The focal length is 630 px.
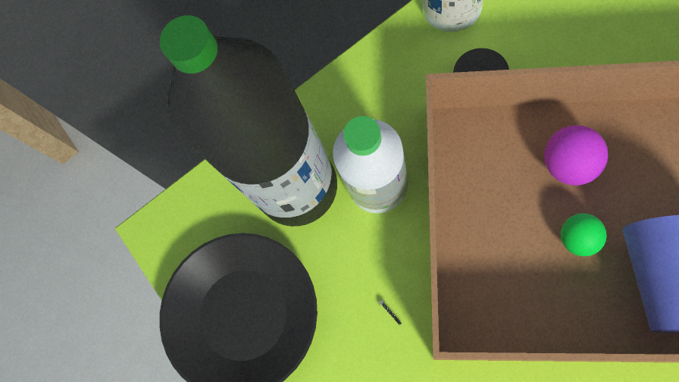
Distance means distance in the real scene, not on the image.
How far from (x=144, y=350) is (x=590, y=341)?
1.277 m

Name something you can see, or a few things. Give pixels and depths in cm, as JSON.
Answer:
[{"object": "ball", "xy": [576, 154], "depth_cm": 57.4}, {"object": "plate", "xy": [238, 311], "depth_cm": 63.5}, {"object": "bottle", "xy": [247, 121], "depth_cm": 42.0}]

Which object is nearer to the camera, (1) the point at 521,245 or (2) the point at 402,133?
(1) the point at 521,245

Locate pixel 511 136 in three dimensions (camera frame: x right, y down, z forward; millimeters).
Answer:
(175, -56, 644)

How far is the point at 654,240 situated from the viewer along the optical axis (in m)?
0.526

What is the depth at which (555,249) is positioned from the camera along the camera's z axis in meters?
0.607

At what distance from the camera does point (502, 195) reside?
2.063ft

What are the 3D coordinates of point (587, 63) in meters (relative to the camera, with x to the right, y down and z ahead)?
(0.257, -0.132, 0.656)

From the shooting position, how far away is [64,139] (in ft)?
5.692

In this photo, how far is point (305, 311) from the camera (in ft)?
2.013

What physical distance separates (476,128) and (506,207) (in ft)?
0.289

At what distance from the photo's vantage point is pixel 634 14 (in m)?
0.663

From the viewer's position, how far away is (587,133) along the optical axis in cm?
58.0

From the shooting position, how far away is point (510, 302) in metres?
0.600

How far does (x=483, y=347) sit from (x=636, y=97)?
0.291 m

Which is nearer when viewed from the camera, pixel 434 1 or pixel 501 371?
pixel 501 371

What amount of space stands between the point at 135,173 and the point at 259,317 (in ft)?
4.000

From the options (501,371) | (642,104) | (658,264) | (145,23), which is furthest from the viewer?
(145,23)
